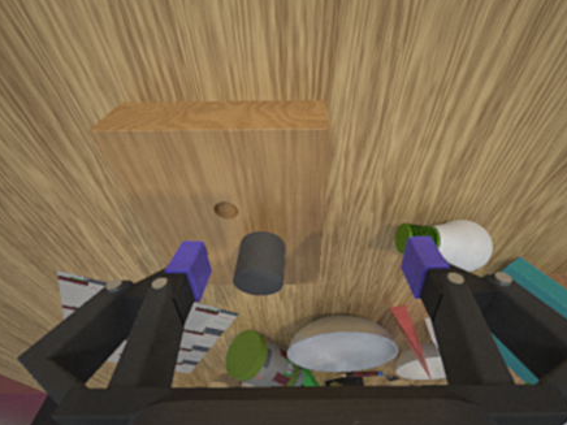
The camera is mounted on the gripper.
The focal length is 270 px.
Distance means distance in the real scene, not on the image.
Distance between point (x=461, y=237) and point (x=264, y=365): 30.0 cm
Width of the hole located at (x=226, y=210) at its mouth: 1.6 cm
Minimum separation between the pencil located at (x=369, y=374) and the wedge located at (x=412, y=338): 15.0 cm
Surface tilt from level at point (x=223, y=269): 0°
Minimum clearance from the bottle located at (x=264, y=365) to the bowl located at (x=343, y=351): 1.8 cm
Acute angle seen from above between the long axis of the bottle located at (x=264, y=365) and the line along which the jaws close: 59°
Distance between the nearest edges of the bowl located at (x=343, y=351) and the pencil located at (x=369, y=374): 14.0 cm
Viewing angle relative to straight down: 44°
